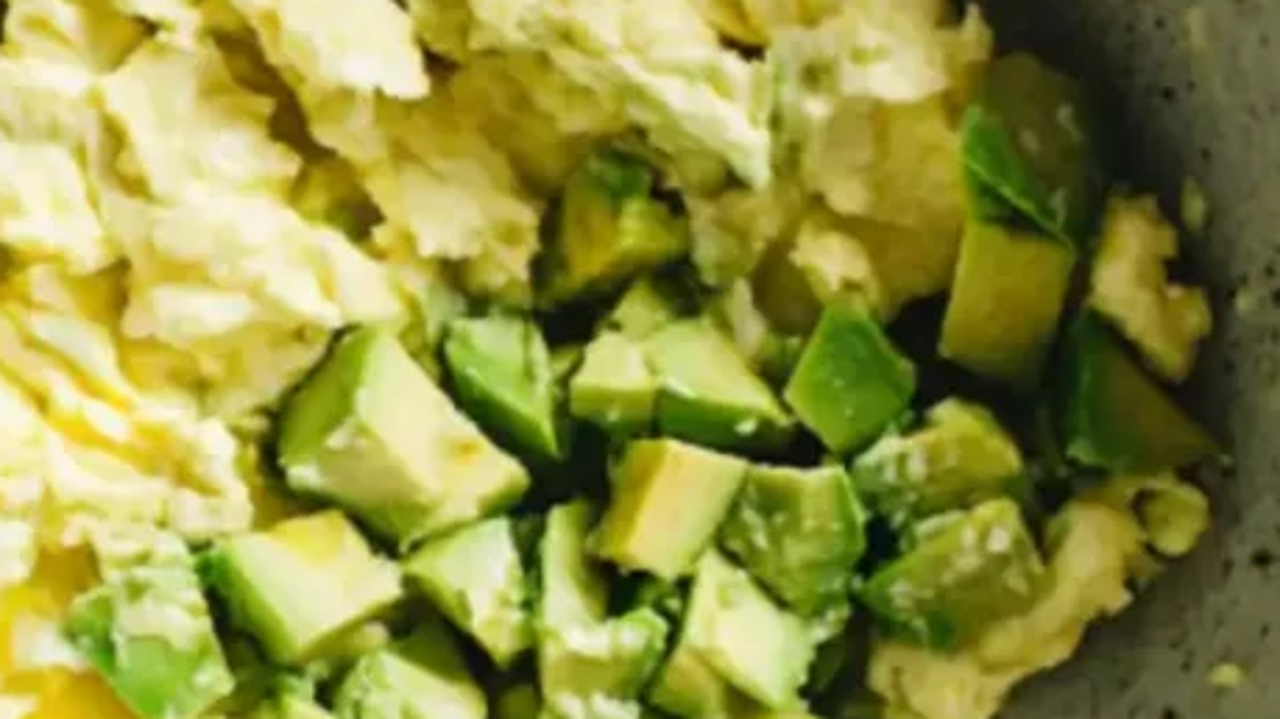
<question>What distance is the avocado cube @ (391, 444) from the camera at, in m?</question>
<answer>0.509 m.</answer>
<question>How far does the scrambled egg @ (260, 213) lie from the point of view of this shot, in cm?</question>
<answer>51.4 cm.</answer>
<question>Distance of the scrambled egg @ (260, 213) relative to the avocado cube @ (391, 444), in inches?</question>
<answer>1.1 in.</answer>
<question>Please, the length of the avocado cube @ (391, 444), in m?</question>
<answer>0.025 m.</answer>
